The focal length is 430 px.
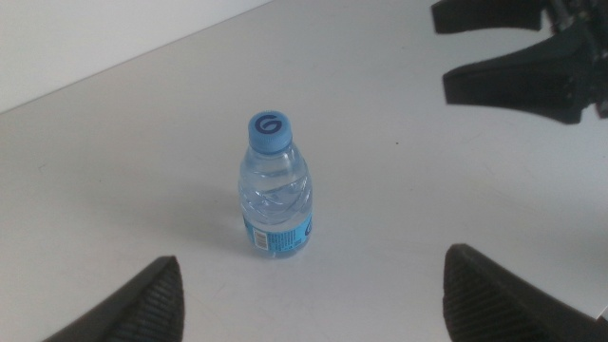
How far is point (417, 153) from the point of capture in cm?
50.8

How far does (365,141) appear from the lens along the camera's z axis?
521 mm

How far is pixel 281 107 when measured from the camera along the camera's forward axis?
55.6 centimetres

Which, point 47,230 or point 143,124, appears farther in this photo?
point 143,124

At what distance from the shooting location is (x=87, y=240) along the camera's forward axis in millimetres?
435

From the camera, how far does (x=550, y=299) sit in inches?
3.39

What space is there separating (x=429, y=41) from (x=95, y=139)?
1.577 feet

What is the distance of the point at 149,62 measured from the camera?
61.2 cm

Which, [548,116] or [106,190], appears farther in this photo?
[106,190]

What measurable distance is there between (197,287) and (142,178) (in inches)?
6.03

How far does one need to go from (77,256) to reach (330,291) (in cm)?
25.0

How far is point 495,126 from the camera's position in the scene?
533mm

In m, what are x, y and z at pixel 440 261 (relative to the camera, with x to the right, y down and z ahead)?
(0.128, 0.087, 0.421)

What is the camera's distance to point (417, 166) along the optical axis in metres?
0.496

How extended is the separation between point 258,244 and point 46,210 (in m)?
0.237

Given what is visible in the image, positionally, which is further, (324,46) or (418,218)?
(324,46)

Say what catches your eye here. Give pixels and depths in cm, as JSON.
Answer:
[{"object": "bottle", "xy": [275, 190], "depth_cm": 33.8}]

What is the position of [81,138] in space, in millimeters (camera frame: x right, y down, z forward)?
(-275, -42, 522)
